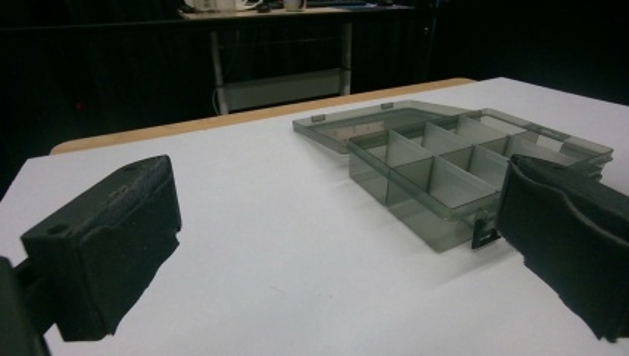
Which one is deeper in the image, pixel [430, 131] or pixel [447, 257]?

pixel [430, 131]

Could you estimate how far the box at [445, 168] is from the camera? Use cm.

26.2 cm

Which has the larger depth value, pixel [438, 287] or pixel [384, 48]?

pixel [384, 48]

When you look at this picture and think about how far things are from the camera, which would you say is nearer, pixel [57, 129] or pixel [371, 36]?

pixel [57, 129]

